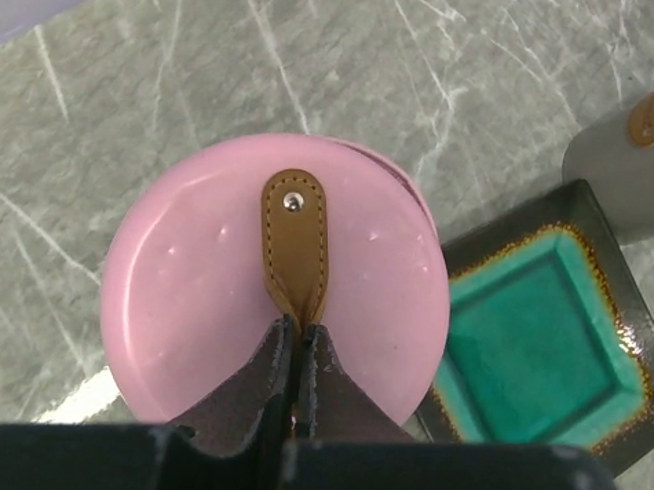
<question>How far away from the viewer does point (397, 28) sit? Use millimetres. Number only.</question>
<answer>426</answer>
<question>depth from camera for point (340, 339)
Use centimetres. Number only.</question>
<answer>16.1</answer>
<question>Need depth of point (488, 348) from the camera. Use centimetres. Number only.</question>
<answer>38.7</answer>
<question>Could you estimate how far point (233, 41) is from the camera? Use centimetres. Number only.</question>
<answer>38.7</answer>
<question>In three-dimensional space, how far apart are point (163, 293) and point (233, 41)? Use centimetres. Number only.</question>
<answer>28.4</answer>
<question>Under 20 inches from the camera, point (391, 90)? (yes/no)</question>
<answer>Yes.</answer>
